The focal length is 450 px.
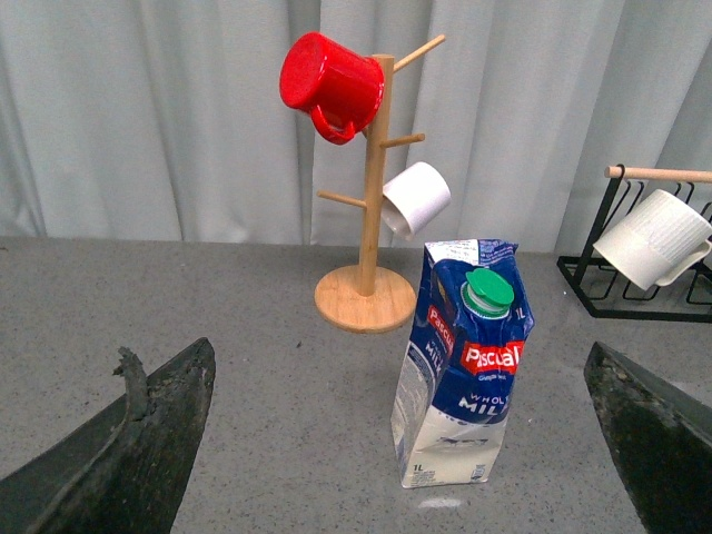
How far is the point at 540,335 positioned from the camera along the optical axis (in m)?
0.545

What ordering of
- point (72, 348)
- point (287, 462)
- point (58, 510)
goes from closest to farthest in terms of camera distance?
point (58, 510)
point (287, 462)
point (72, 348)

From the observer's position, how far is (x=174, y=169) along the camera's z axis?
0.628 metres

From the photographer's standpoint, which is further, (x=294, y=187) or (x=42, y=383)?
(x=294, y=187)

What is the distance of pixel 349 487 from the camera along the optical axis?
0.365 meters

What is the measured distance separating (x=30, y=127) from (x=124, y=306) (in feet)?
0.887

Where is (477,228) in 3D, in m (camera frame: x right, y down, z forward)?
(0.190, -0.071, 0.689)

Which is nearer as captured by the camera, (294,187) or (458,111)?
(458,111)

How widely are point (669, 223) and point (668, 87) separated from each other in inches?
8.26

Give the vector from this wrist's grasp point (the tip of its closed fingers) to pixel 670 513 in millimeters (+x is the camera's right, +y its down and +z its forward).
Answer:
(44, 23, -26)

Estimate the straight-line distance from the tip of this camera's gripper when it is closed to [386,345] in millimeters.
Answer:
414

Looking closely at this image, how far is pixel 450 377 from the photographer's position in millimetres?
284

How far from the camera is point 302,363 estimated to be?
18.83 inches

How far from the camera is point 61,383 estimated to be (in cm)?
43.4

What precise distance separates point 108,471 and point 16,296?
2.010 feet

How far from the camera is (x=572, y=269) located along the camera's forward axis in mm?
663

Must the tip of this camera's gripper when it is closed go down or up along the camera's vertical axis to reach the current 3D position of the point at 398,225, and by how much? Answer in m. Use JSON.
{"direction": "up", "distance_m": 0.077}

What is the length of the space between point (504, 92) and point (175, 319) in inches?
19.76

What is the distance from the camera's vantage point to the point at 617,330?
560 mm

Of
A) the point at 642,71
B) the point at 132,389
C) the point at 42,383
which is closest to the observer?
the point at 132,389

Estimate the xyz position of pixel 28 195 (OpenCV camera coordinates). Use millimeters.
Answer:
(-469, -114, 632)

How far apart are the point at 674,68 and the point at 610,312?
12.67 inches

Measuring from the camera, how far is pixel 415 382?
36.1 cm

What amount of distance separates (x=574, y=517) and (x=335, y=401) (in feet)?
0.740

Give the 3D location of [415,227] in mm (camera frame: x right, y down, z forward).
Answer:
(68, -53, 502)

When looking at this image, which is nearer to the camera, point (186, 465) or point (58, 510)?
point (58, 510)

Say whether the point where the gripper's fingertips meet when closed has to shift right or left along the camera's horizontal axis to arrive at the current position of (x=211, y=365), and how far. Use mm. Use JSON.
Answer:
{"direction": "left", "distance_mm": 42}
